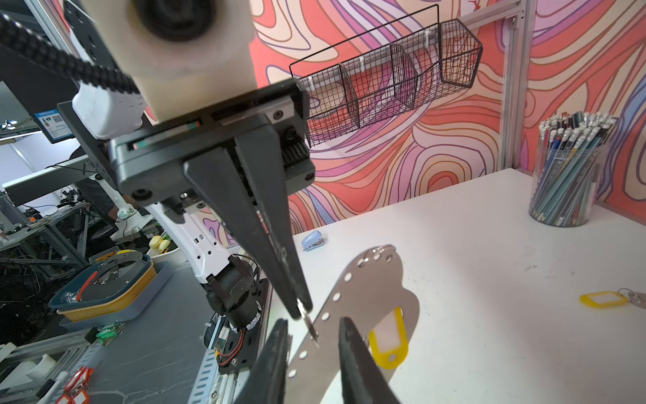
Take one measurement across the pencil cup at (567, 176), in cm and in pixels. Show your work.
Real size ≈ 14.5 cm
Endpoints: (559, 226), (572, 148)
Size in the image = √((572 − 559)² + (226 − 148)²) = 79 px
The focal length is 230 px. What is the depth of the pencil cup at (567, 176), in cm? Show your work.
Distance = focal length × real size / size in the image = 230 × 14.5 / 79 = 42.2 cm
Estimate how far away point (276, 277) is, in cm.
9.4
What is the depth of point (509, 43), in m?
0.555
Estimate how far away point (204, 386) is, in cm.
40.0
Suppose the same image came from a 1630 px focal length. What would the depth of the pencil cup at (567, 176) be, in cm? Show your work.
Distance = focal length × real size / size in the image = 1630 × 14.5 / 79 = 299.2 cm
